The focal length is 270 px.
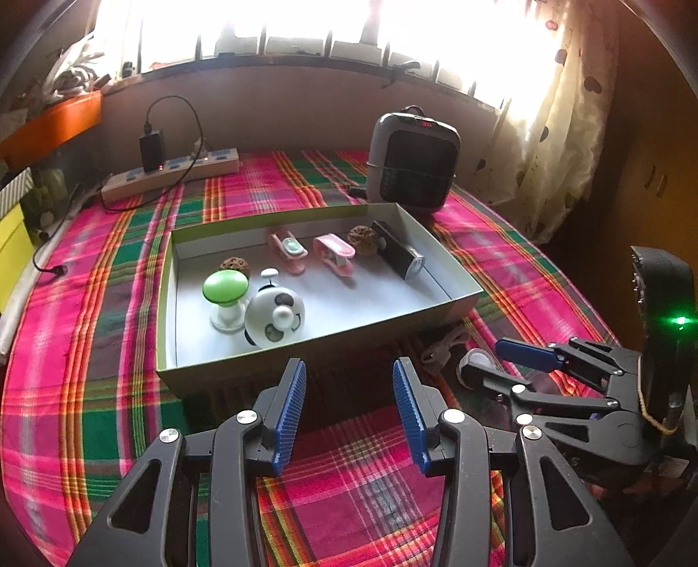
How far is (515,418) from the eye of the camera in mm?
109

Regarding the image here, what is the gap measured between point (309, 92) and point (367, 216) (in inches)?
15.49

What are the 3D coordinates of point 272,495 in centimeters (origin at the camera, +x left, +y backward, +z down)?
(4.2, -11.3, 10.8)

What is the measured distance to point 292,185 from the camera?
0.37 m

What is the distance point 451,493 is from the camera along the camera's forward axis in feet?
0.16

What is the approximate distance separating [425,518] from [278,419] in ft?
0.39

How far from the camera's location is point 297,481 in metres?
0.12

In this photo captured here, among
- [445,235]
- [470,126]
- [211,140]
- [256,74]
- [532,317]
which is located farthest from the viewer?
[470,126]

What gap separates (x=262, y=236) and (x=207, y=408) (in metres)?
0.17

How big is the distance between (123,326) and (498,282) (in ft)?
1.25

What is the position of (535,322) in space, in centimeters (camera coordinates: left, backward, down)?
(-20.6, -24.3, 2.9)

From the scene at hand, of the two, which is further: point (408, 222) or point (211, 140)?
point (211, 140)

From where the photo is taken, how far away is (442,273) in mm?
247

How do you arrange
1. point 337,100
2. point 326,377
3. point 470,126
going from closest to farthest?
point 326,377
point 337,100
point 470,126

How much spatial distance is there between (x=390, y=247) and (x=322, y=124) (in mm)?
431

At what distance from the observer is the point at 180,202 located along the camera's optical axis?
0.30 meters

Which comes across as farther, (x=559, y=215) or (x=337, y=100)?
(x=559, y=215)

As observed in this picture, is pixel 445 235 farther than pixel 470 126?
No

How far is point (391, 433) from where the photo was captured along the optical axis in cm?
15.1

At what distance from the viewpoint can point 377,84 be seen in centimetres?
46.9

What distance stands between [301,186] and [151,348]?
30.5 centimetres

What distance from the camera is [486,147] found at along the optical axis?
669mm

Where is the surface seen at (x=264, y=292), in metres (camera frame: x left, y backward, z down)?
(0.058, -0.178, -0.003)
